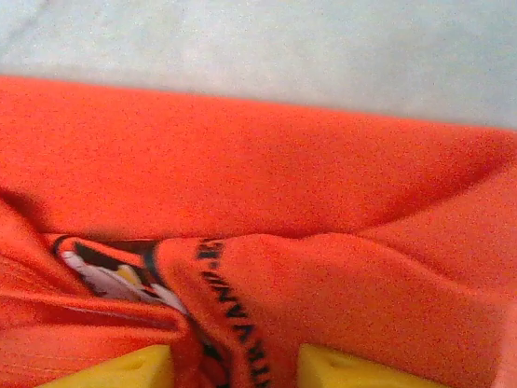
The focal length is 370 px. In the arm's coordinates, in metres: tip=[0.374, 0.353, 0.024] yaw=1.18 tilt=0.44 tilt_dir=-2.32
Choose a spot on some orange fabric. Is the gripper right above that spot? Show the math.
Orange fabric: pixel (371, 237)
Spot straight below the gripper: (235, 363)
Error right in the picture ~ 0.029 m
Error up in the picture ~ 0.036 m
Picture right, in the arm's axes = (cos(yaw), sin(yaw)) = (cos(1.18), sin(1.18)) = (0.381, 0.925)
Picture up, in the arm's axes = (-sin(yaw), cos(yaw)) = (-0.925, 0.381)
Move = error right * picture right + error up * picture up = 0.029 * (0.381, 0.925) + 0.036 * (-0.925, 0.381) = (-0.022, 0.041) m
New position = tip + move = (0.374, 0.353) + (-0.022, 0.041) = (0.352, 0.394) m
Distance to move = sqrt((-0.022)**2 + 0.041**2) = 0.047 m
Lined up (within 0.02 m)? 0.047 >= 0.02, so no
